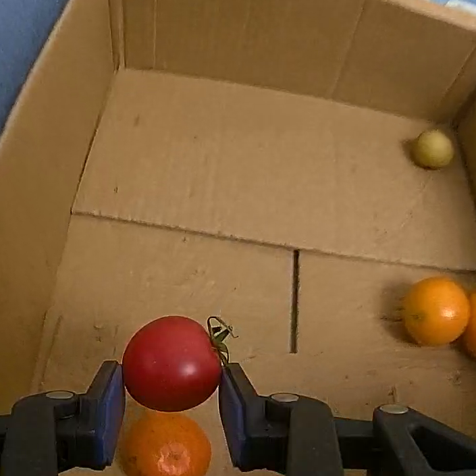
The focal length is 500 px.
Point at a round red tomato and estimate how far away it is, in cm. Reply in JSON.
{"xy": [171, 363], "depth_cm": 13.7}
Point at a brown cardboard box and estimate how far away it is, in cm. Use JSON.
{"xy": [201, 150], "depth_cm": 31.9}
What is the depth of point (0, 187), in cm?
18.9
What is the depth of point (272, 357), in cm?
25.9
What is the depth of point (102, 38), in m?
0.299
